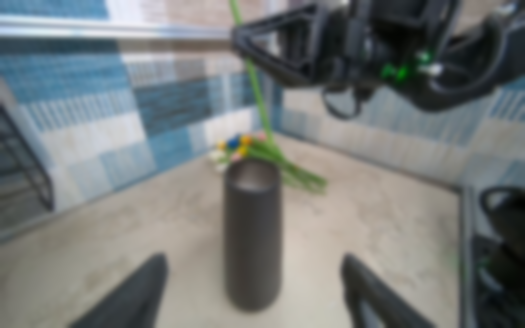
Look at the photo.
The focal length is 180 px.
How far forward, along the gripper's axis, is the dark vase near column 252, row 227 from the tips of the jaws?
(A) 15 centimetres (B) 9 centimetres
B
